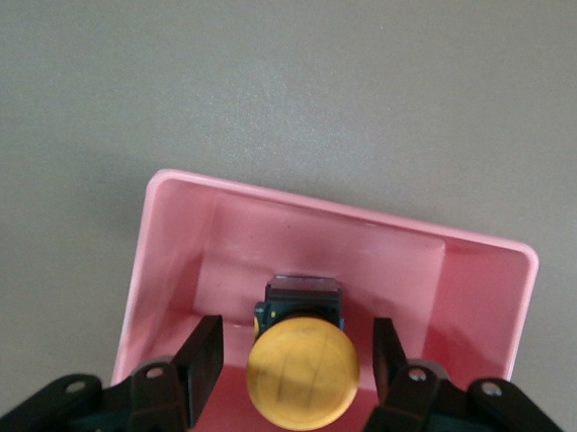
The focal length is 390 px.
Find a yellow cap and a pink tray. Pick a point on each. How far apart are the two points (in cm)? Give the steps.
Yellow cap: pixel (302, 364), depth ≈ 12.9 cm
Pink tray: pixel (452, 286), depth ≈ 20.2 cm
Offset across the image ≈ 7.4 cm
Depth offset = 20.2 - 12.9 = 7.3 cm
Distance = √(offset across the image² + depth offset²) = √(7.4² + 7.3²) = 10.4 cm
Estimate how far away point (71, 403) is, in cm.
9.9
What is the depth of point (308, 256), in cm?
21.0
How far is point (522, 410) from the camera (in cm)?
9.7
